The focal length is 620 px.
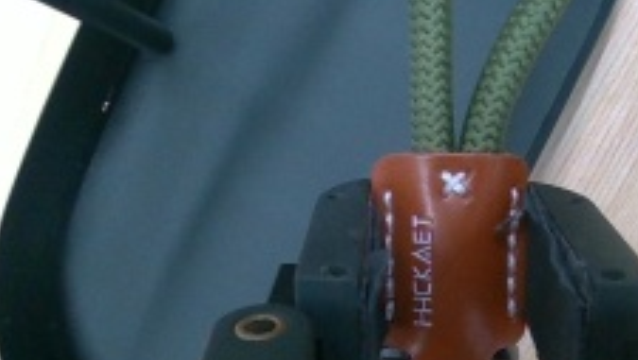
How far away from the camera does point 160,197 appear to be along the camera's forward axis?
0.246 m

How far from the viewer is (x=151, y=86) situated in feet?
0.810

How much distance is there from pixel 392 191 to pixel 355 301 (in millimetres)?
29

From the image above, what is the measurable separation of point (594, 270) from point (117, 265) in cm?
20.9

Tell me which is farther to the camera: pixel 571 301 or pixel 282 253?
pixel 282 253

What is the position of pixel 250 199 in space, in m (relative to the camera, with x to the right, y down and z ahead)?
(-0.025, 0.008, 0.238)

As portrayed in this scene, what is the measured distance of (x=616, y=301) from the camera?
0.072m

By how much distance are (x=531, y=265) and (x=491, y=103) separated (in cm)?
3.1

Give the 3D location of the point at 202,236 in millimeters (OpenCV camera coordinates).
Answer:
(-43, 22, 243)

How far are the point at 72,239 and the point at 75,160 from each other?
0.032 m

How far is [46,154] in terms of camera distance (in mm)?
229

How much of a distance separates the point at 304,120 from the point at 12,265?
0.374ft

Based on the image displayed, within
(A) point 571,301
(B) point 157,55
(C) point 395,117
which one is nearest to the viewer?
(A) point 571,301

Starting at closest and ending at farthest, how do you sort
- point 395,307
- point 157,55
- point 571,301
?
point 571,301, point 395,307, point 157,55

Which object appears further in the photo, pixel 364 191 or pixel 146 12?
pixel 146 12

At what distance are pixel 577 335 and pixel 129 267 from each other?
204 mm

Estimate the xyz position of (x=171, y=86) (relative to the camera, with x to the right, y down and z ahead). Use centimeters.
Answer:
(-5.4, -3.4, 24.5)

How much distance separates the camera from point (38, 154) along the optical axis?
22.5 centimetres

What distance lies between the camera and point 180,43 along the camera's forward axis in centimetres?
24.4

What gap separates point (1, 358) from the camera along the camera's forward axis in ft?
0.734

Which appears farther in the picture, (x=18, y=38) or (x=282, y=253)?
(x=18, y=38)

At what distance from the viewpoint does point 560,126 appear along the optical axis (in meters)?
0.211

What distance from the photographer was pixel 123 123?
0.249 m
